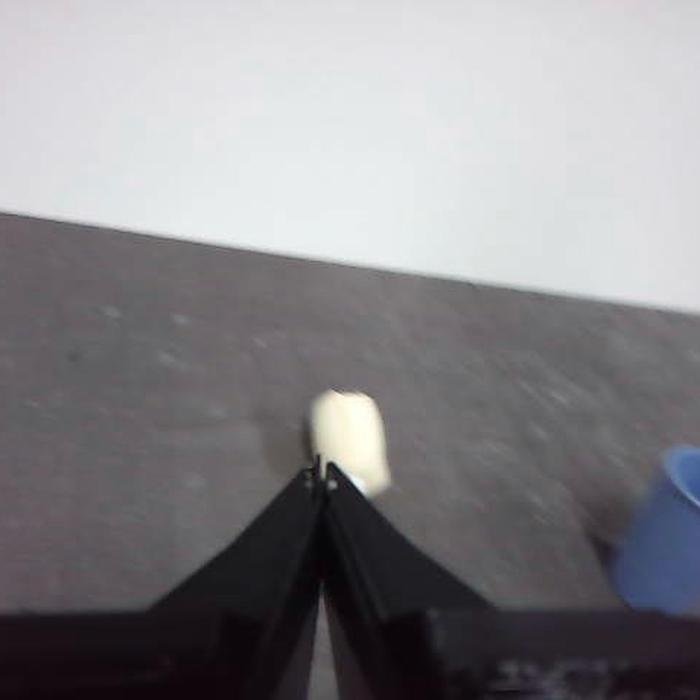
Which side would I find the cup at [699, 530] on relative to my fingers, left or right? -> right
Along the gripper frame's vertical axis, how far is the cup at [699, 530] from where the gripper points in cm? -> 18.0 down
